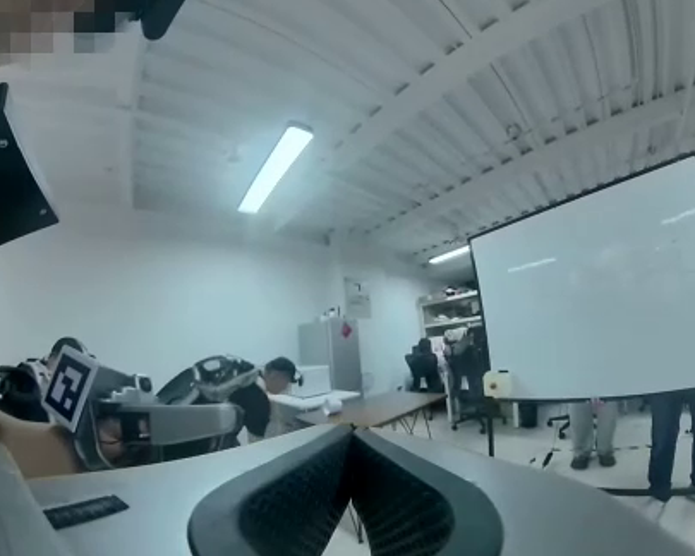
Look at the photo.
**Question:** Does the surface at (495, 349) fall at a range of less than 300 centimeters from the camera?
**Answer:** Yes.

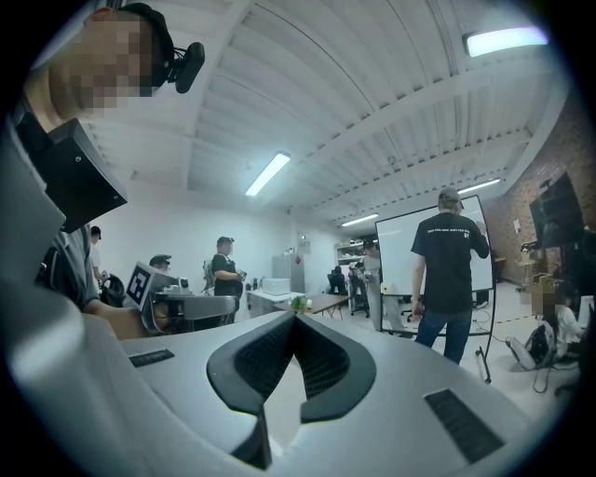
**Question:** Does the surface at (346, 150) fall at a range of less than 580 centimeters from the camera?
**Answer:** Yes.

